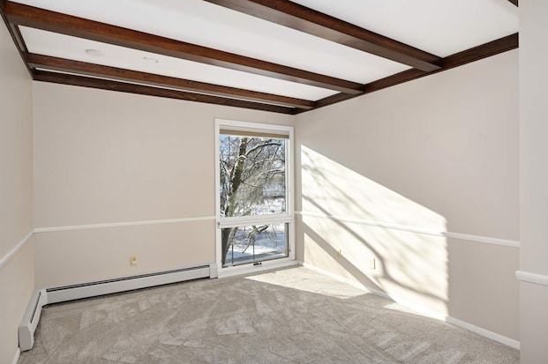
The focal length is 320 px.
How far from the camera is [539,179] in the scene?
5.30 ft

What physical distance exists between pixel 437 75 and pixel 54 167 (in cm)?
412

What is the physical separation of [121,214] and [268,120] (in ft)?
8.09

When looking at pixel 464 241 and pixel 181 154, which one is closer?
pixel 464 241

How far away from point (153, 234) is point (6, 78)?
2.34 m

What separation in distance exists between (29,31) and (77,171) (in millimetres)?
1590

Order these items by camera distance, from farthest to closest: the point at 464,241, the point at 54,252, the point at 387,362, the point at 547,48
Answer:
the point at 54,252 → the point at 464,241 → the point at 387,362 → the point at 547,48

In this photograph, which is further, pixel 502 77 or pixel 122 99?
pixel 122 99

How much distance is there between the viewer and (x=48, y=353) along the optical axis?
8.25 ft

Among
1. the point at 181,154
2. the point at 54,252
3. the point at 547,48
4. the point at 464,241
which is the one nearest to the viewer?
the point at 547,48

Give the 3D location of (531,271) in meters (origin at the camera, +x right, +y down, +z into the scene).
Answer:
(1.33, 0.46, 1.63)

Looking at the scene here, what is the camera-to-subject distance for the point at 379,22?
7.50 ft

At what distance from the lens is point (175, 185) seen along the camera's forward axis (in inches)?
166

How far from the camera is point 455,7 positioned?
82.7 inches

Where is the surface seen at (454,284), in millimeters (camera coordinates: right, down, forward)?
(1696, 960, 2968)

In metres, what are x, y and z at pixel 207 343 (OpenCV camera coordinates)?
(-0.55, 1.35, 2.66)

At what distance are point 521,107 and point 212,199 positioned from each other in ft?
11.9

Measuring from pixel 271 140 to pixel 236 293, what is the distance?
7.81 feet

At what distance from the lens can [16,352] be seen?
240 centimetres

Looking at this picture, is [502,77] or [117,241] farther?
[117,241]

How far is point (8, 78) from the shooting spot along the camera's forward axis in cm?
225

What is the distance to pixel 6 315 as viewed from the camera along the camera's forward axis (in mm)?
2125

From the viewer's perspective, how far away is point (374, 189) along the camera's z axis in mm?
3755
